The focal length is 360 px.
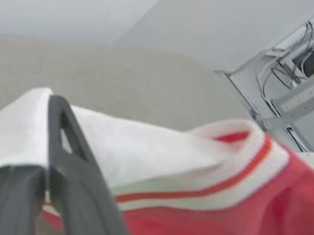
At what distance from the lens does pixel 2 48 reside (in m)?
0.350

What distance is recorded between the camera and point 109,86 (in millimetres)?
441

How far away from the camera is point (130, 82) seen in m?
0.480

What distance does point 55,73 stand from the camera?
0.386 m

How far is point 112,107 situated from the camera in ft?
1.373
